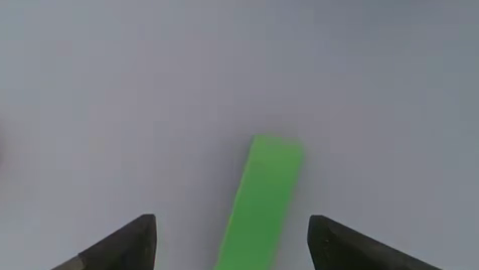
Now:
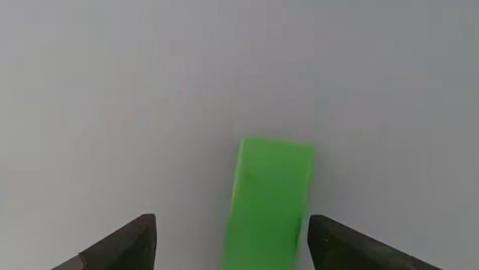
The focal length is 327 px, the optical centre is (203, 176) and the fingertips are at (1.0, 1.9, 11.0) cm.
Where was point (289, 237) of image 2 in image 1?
[282, 218]
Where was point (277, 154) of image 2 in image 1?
[276, 153]
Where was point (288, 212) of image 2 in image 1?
[282, 199]
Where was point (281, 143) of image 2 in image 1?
[280, 145]
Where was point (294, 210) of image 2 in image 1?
[286, 194]
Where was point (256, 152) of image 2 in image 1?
[261, 149]
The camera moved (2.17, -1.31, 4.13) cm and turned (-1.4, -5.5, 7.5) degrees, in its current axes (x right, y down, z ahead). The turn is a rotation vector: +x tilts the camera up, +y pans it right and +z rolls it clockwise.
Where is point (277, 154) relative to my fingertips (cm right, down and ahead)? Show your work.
Match in image 1: (276, 153)
Lens distortion: small
With the camera's turn undone = (276, 153) rotated by (1.4, 5.5, -7.5) degrees = (306, 133)
Shift in x = 306 − 277 = 29 px
Pixels from centre = 306 − 203 = 103 px
Depth = (focal length × move right − pixels from centre × move ahead) / shift = (327 × 2.17 − 103 × 4.13) / 29 = (709.59 − 425.39) / 29 = 284.2 / 29 = 9.8 cm
Right of the camera = (x − centre x) × depth / focal length = (277 − 203) × 9.8 / 327 = 2.2 cm
Down from the camera = (y − centre y) × depth / focal length = (154 − 176) × 9.8 / 327 = -0.7 cm
Offset = (right, down, depth) − fingertips = (2.2, -0.7, 9.8) − (1.0, 1.9, 11.0) = (1.2, -2.6, -1.2) cm
Between the fingers? no
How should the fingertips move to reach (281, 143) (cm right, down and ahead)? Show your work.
Match in image 1: (280, 145)
Lens distortion: small
With the camera's turn undone = (280, 145) rotated by (1.4, 5.5, -7.5) degrees = (309, 124)
Shift in x = 309 − 281 = 28 px
Pixels from centre = 309 − 203 = 106 px
Depth = (focal length × move right − pixels from centre × move ahead) / shift = (327 × 2.17 − 106 × 4.13) / 28 = (709.59 − 437.78) / 28 = 271.81 / 28 = 9.7 cm
Right of the camera = (x − centre x) × depth / focal length = (281 − 203) × 9.7 / 327 = 2.3 cm
Down from the camera = (y − centre y) × depth / focal length = (143 − 176) × 9.7 / 327 = -1.0 cm
Offset = (right, down, depth) − fingertips = (2.3, -1.0, 9.7) − (1.0, 1.9, 11.0) = (1.3, -2.9, -1.3) cm
Between the fingers? no
